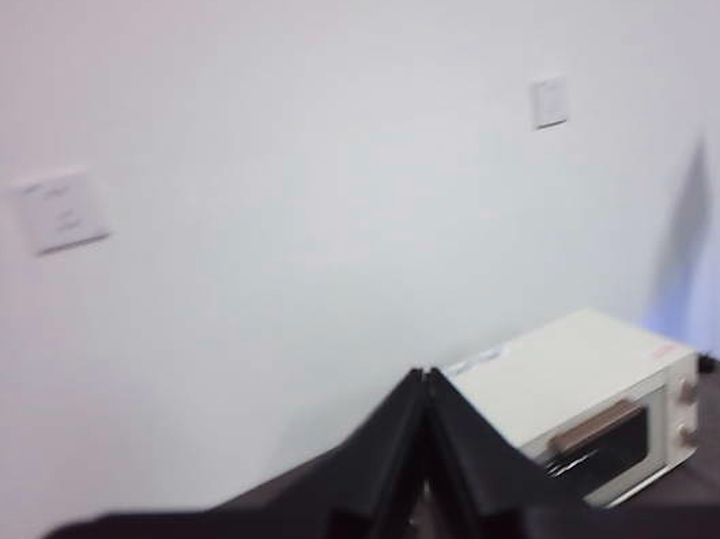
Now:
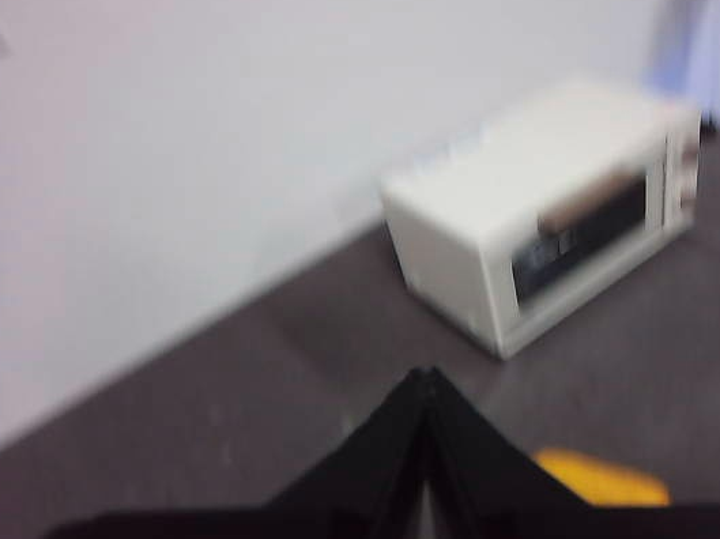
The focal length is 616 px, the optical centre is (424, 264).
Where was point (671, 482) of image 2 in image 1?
out of view
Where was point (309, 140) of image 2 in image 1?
[347, 343]
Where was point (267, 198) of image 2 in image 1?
[302, 392]
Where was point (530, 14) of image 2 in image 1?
[547, 250]
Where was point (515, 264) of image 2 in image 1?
hidden
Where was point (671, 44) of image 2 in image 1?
[673, 280]
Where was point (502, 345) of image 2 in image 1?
out of view
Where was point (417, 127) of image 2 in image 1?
[442, 337]
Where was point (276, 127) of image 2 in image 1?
[321, 330]
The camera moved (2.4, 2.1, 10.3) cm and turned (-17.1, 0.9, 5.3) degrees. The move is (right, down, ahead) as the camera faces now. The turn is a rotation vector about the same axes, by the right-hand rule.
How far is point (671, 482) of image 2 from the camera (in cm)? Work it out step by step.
In image 1: out of view, so can't triangulate
Depth ≈ 59.2 cm
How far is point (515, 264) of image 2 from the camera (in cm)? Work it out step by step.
In image 1: hidden, so can't triangulate
Depth ≈ 67.4 cm
